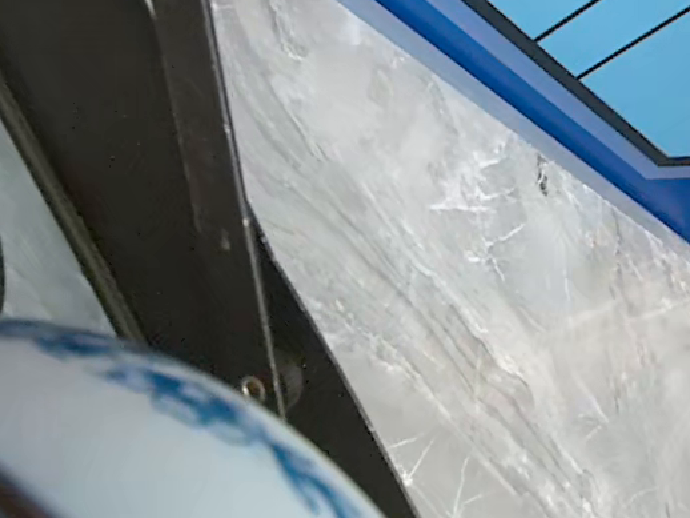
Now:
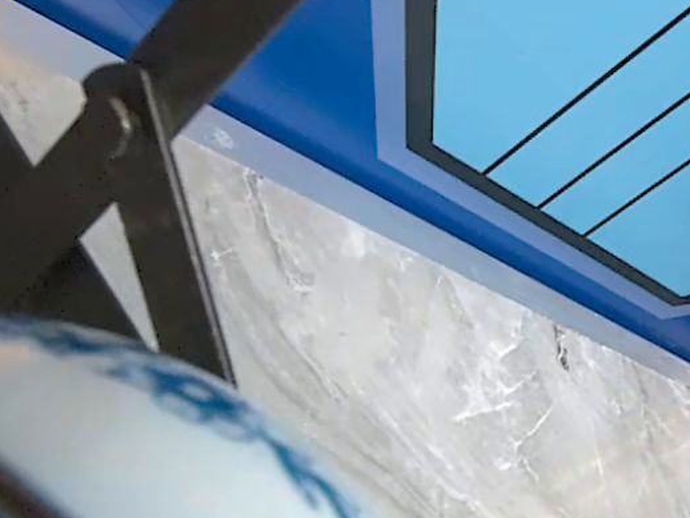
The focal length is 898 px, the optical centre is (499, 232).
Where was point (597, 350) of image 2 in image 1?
[578, 187]
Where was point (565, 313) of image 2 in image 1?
[551, 150]
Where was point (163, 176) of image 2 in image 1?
out of view
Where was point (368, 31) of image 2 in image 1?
out of view
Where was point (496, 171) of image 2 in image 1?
out of view
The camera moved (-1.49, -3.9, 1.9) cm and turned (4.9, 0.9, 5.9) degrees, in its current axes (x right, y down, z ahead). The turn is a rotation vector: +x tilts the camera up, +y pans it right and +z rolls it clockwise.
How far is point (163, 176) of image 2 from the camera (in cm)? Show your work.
In image 1: out of view, so can't triangulate
Depth ≈ 12.4 cm
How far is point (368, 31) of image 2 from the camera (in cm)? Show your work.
In image 1: out of view, so can't triangulate
Depth ≈ 31.8 cm
